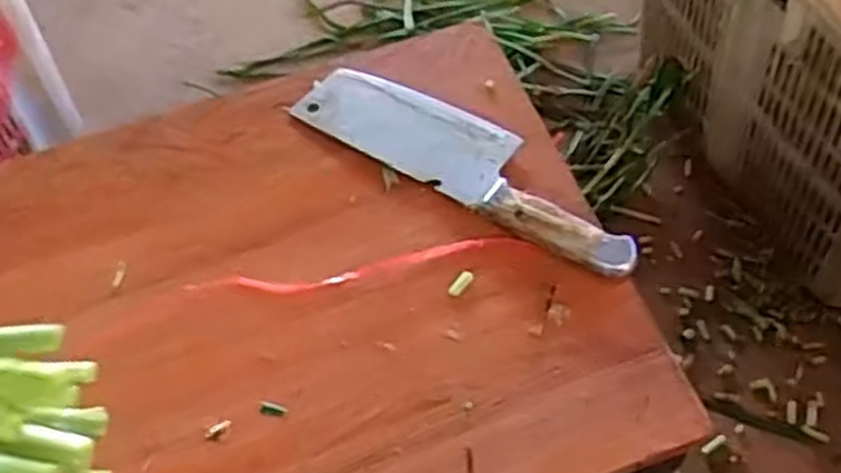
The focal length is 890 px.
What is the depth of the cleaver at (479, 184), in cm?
63.6
